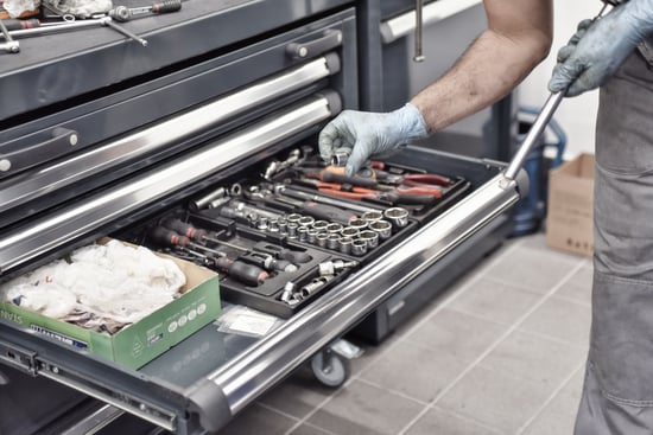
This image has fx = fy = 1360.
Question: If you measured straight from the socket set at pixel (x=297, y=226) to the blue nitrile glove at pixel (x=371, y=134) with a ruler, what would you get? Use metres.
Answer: around 0.21 m

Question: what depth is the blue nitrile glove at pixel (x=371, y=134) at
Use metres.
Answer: around 2.13 m

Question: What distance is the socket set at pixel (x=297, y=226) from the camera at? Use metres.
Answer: around 2.21 m

